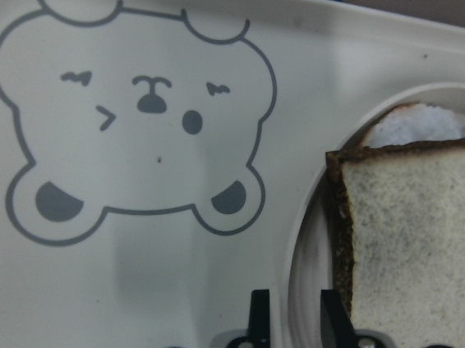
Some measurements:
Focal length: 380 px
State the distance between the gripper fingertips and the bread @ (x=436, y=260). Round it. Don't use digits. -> three inches
